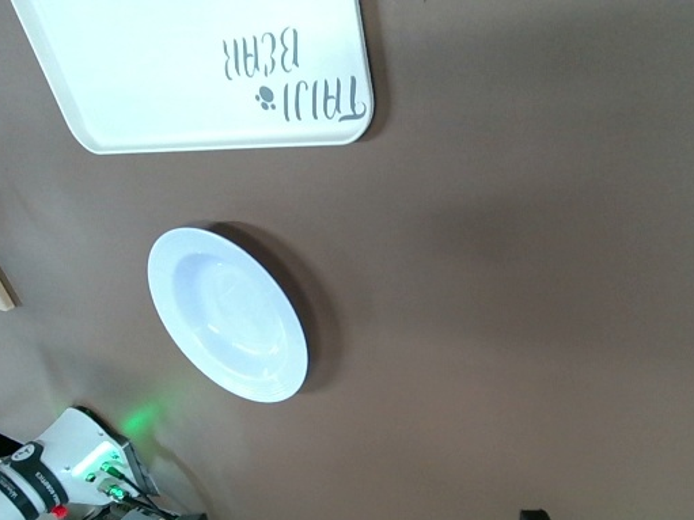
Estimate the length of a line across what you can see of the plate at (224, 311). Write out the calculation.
Actual size ≈ 21.6 cm
Opposite edges: (158, 239), (296, 390)
Size in pixels = √((296 − 158)² + (390 − 239)²) = 205 px
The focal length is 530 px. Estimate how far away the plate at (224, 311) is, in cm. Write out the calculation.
Distance from the camera = focal length × actual size / size in pixels = 530 × 21.6 / 205 = 55.8 cm
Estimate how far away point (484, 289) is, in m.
0.44
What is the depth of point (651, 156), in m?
0.33
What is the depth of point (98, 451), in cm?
95.9
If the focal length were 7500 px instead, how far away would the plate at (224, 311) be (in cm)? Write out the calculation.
Distance from the camera = focal length × actual size / size in pixels = 7500 × 21.6 / 205 = 790.2 cm
